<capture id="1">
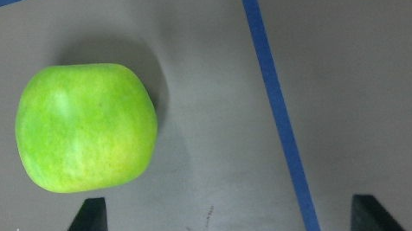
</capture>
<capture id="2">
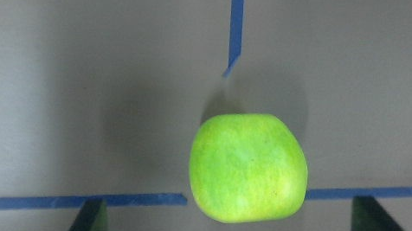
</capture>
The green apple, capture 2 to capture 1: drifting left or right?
left
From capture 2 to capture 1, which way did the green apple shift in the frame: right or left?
left
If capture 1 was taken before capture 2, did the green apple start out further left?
yes
